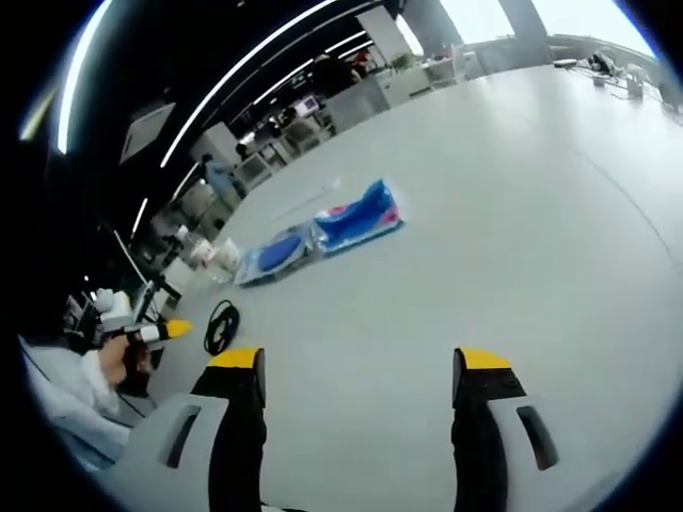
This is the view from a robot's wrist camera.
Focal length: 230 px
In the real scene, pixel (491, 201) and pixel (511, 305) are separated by 14 cm, point to point.
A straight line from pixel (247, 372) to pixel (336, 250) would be 26 cm long.
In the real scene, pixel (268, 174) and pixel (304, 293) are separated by 301 cm, point to point.
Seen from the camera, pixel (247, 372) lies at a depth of 8 cm.
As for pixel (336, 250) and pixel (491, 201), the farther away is pixel (336, 250).
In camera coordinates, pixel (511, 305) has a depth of 15 cm.
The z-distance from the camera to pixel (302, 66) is 415 cm.
